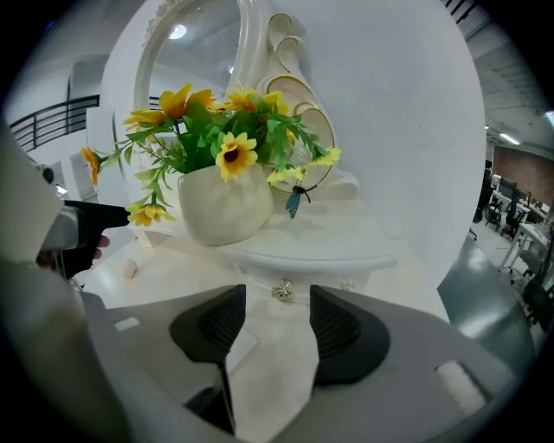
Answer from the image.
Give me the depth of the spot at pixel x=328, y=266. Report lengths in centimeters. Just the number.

9

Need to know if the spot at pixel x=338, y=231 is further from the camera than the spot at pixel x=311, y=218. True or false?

false

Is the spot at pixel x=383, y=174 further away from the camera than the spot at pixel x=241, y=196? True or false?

true

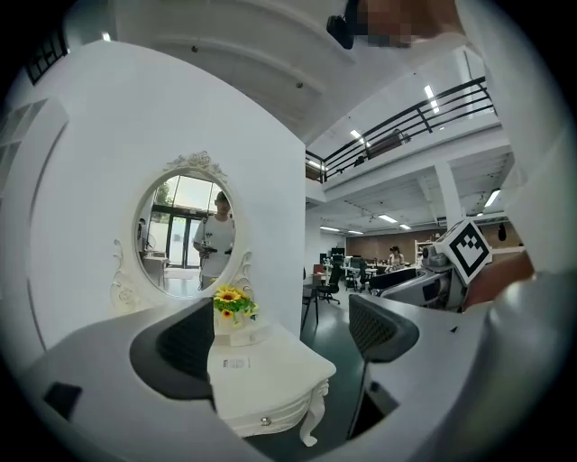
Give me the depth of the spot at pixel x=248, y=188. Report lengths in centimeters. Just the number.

69

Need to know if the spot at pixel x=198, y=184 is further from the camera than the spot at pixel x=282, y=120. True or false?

false

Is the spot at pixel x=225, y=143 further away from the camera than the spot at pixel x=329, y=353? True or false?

false

